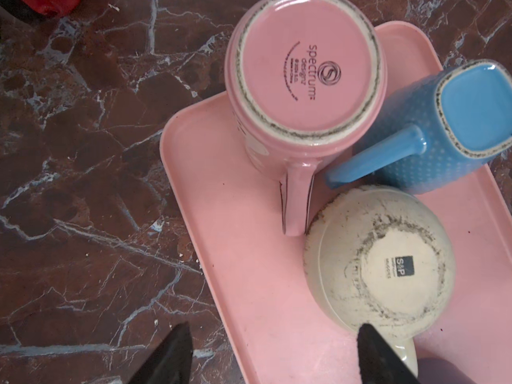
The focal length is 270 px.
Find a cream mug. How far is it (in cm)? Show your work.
Pixel: (378, 253)
Edges: (344, 328), (425, 206)
Span in the image = √((425 − 344)² + (328 − 206)²) = 146 px
True span ≈ 8.8 cm
Depth = focal length × true span ÷ span in the image = 270 × 8.8 ÷ 146 = 16.3 cm
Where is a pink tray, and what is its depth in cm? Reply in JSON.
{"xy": [496, 333], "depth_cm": 24.2}
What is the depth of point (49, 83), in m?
0.248
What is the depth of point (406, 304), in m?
0.153
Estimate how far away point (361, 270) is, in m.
0.154
